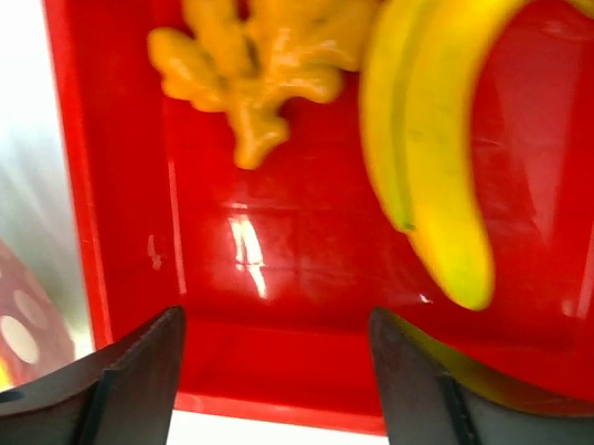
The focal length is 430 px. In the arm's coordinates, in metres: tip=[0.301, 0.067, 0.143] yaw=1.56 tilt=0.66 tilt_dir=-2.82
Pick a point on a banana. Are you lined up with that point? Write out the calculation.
Banana: at (434, 38)
Where the gripper would land if lowered straight down: (328, 241)
Offset right in the image ≈ 0.051 m
Offset up in the image ≈ 0.099 m
Image right, in the arm's axes = (cos(yaw), sin(yaw)) = (cos(1.56), sin(1.56)) = (0.011, 1.000)
Image up, in the arm's axes = (-sin(yaw), cos(yaw)) = (-1.000, 0.011)
Move = offset right × image right + offset up × image up = 0.051 × (0.011, 1.000) + 0.099 × (-1.000, 0.011) = (-0.098, 0.052) m
New position = tip + move = (0.301, 0.067) + (-0.098, 0.052) = (0.203, 0.119) m
Distance to move = √((-0.098)² + 0.052²) = 0.111 m
Lined up (within 0.02 m)? 0.111 ≥ 0.02, so no
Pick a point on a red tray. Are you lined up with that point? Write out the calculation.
Red tray: at (279, 255)
Where the gripper would land if lowered straight down: (328, 241)
Offset right in the image ≈ -0.031 m
Offset up in the image ≈ -0.010 m
Image right, in the arm's axes = (cos(yaw), sin(yaw)) = (cos(1.56), sin(1.56)) = (0.011, 1.000)
Image up, in the arm's axes = (-sin(yaw), cos(yaw)) = (-1.000, 0.011)
Move = offset right × image right + offset up × image up = -0.031 × (0.011, 1.000) + (-0.010) × (-1.000, 0.011) = (0.010, -0.031) m
New position = tip + move = (0.301, 0.067) + (0.010, -0.031) = (0.311, 0.036) m
Distance to move = √(0.010² + (-0.031)²) = 0.033 m
Lined up (within 0.02 m)? 0.033 ≥ 0.02, so no
